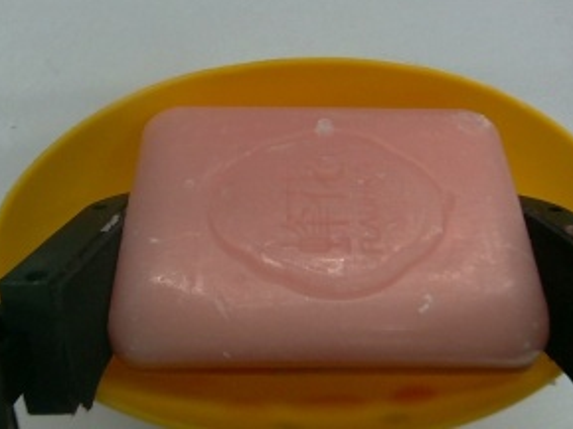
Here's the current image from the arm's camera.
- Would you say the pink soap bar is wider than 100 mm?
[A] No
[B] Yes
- [A]
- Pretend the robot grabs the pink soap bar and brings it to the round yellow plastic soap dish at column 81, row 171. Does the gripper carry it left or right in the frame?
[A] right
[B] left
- [B]
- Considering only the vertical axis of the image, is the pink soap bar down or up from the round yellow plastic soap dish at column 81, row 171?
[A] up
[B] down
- [B]
